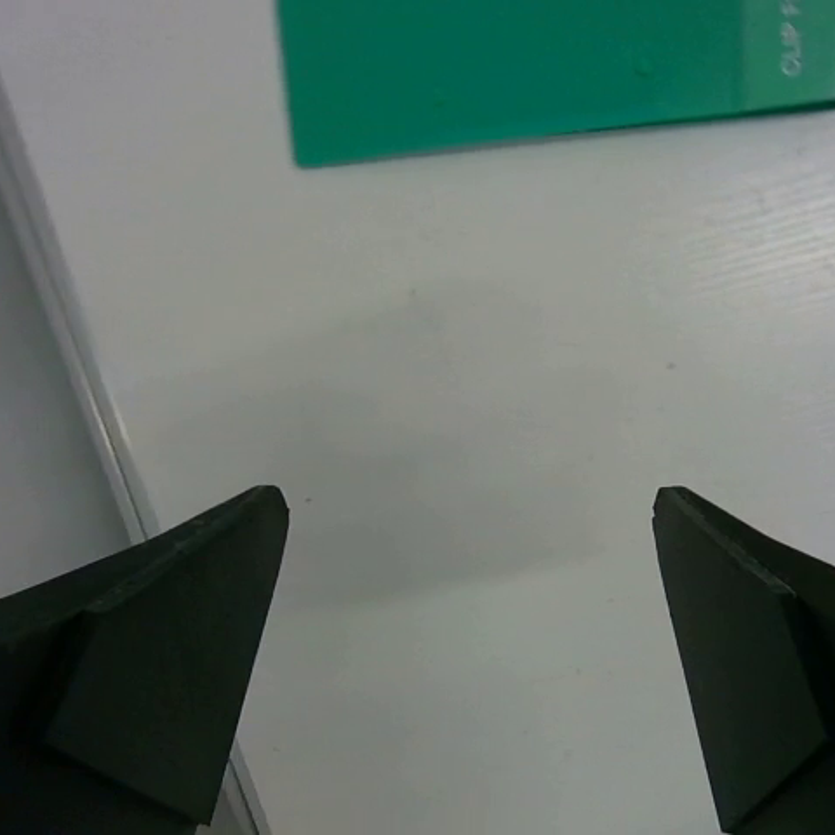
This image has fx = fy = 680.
The green folder at (390, 77): still ahead of the fingertips after they advance 10 cm in the direction they face? Reply YES or NO.
YES

How far should the hand move laterally to line up with the green folder at (390, 77)? In cm, please.
left by 4.0

